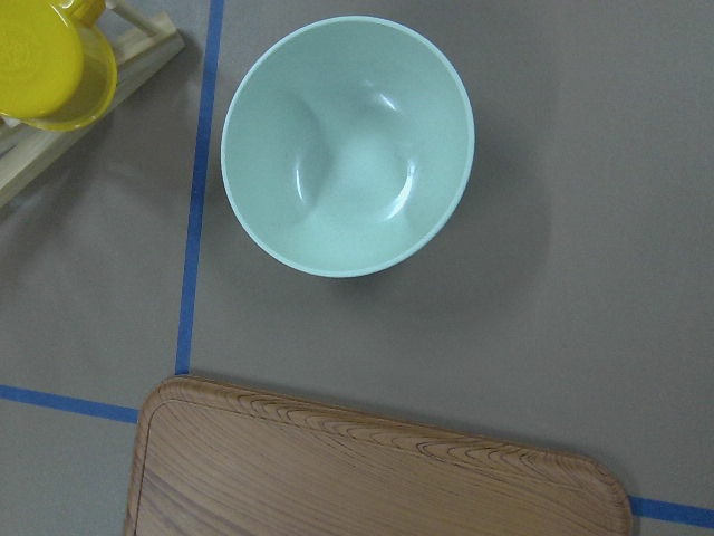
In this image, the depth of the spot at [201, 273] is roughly 34.7 cm.
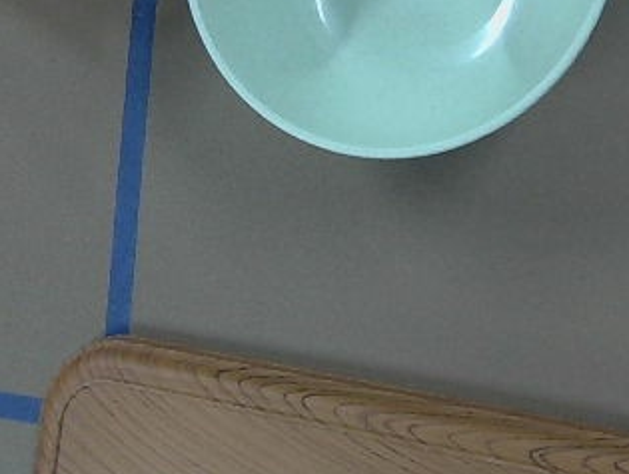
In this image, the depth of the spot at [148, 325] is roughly 36.7 cm.
